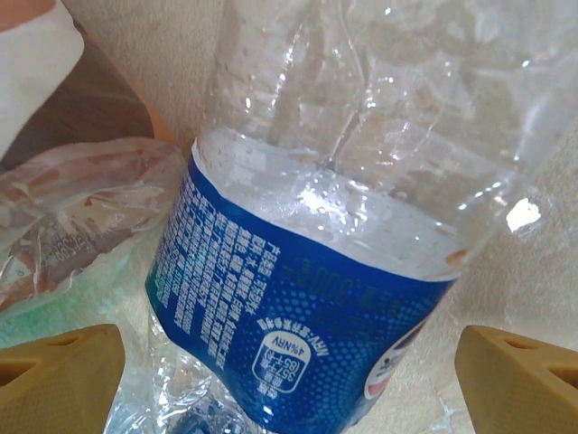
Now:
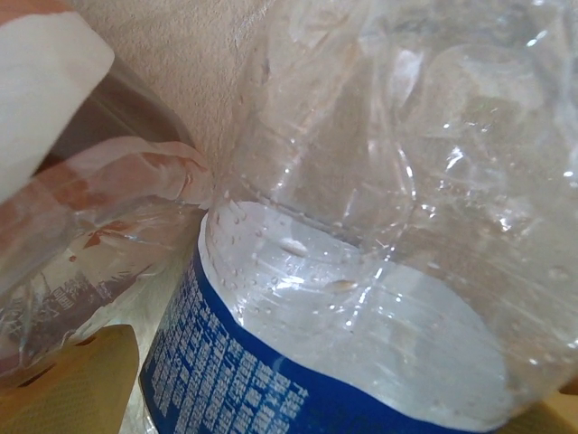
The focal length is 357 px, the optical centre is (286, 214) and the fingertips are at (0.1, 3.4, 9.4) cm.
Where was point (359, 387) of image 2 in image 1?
[320, 241]
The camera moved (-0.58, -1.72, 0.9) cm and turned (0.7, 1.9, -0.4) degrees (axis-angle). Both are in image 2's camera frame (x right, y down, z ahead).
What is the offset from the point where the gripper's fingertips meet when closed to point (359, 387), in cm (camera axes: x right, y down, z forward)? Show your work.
Match in image 1: (320, 241)
Lens distortion: small
Without the rotation = (320, 241) rotated by (-0.7, -1.9, 0.4) degrees = (308, 246)
Shift in y = 246 - 387 = -141 px
Pixels from centre = 246 - 214 = 32 px
Depth = (focal length * move down - pixels from centre * move ahead) / shift = (357 * (-1.72) - 32 * 0.9) / (-141) = (-614.04 - 28.8) / (-141) = -642.84 / (-141) = 4.6 cm
Right of the camera = (x - centre x) * depth / focal length = (359 - 286) * 4.6 / 357 = 0.9 cm
Down from the camera = (y - centre y) * depth / focal length = (387 - 214) * 4.6 / 357 = 2.2 cm
From the fingertips = (right, down, depth) - fingertips = (0.9, 2.2, 4.6) - (0.1, 3.4, 9.4) = (0.8, -1.2, -4.8) cm
Between the fingers? no
